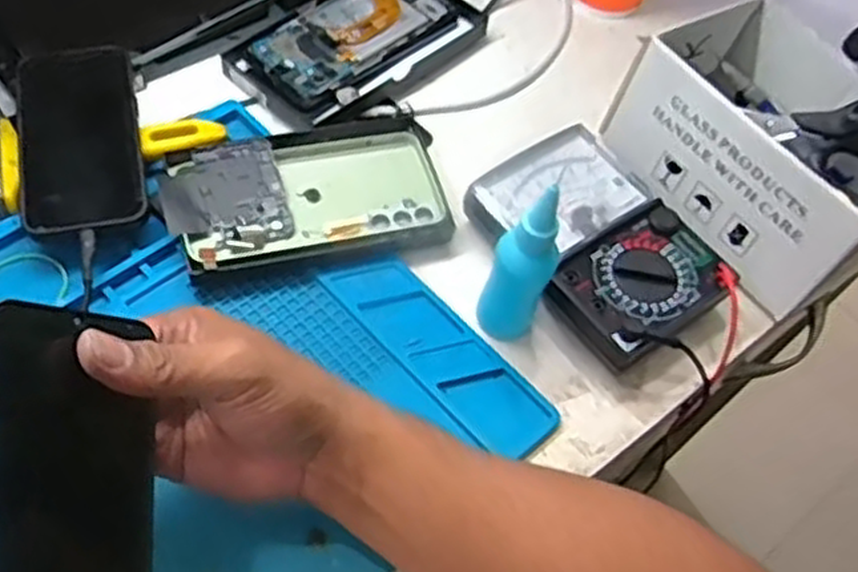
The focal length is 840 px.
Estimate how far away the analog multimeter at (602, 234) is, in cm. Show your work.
Edges: (516, 154), (680, 332)
Real size ≈ 15.5 cm
Apparent size = √((680 − 516)² + (332 − 154)²) = 242 px
Distance from the camera = focal length × real size / apparent size = 840 × 15.5 / 242 = 53.8 cm
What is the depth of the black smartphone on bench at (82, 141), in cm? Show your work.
Edges: (81, 49), (81, 231)
Real size ≈ 11.5 cm
Apparent size = 231 − 49 = 182 px
Distance from the camera = focal length × real size / apparent size = 840 × 11.5 / 182 = 53.1 cm
